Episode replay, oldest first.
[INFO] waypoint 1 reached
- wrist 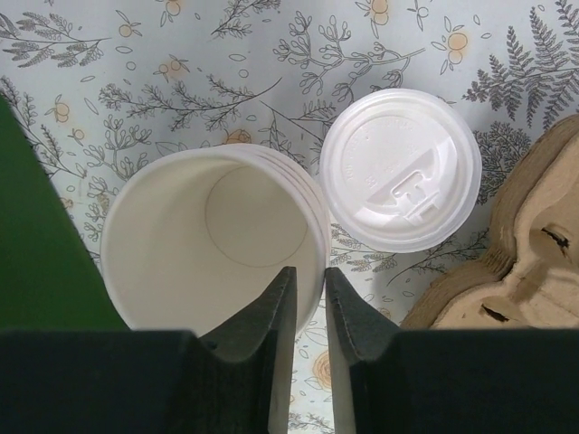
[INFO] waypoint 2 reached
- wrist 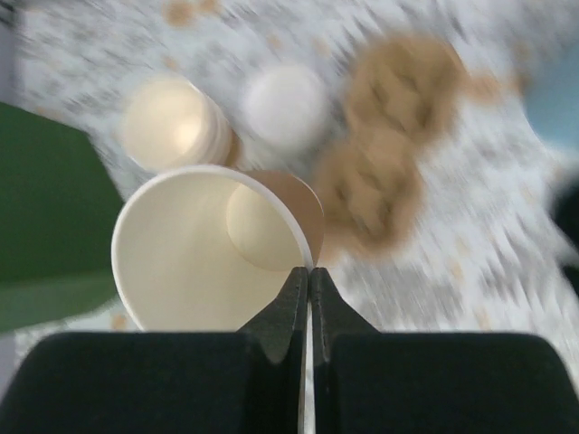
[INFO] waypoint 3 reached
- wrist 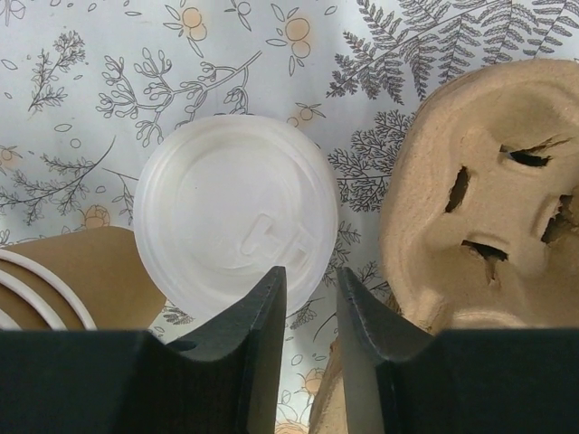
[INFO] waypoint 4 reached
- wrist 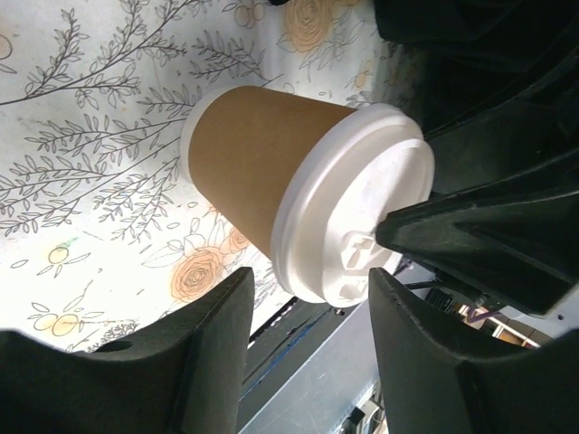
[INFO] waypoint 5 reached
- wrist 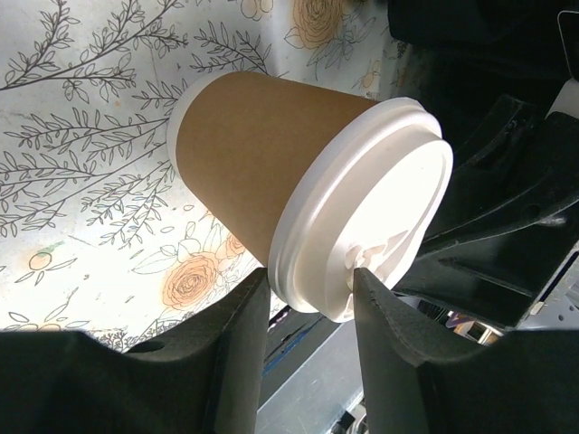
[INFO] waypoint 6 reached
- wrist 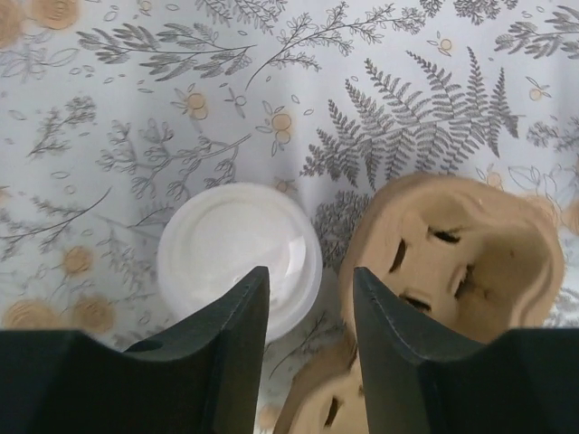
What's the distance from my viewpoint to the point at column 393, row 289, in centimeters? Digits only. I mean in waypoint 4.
11.2
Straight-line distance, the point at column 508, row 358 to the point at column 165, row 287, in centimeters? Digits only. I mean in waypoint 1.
16.9
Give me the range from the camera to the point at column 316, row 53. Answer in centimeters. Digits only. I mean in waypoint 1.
26.6
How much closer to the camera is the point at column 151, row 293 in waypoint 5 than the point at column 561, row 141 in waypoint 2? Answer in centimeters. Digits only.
15.8
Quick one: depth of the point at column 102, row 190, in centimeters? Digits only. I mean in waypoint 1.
30.2
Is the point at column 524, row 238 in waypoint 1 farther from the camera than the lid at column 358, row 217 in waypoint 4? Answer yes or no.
Yes.
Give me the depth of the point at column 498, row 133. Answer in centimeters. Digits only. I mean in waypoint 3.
15.6
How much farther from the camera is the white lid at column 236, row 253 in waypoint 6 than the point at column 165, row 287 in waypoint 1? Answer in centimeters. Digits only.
5.1
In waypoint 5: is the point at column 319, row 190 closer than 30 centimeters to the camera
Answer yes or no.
Yes.
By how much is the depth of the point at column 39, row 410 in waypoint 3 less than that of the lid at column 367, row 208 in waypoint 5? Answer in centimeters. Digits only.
8.9
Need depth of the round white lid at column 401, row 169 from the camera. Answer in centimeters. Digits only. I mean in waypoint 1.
22.9
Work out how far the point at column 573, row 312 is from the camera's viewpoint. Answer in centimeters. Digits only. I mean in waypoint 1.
20.8
